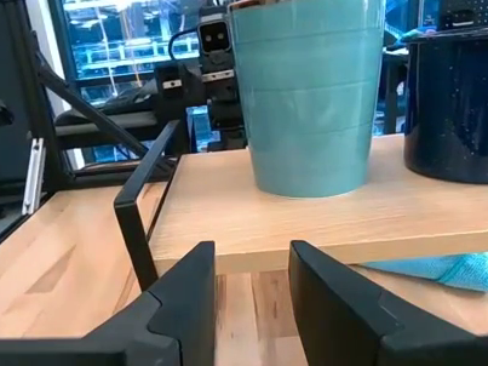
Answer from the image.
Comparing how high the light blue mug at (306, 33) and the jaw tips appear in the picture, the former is higher.
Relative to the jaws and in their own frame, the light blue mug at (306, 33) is 0.035 m right, 0.060 m up and 0.125 m forward.
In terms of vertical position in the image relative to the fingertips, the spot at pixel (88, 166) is further up.
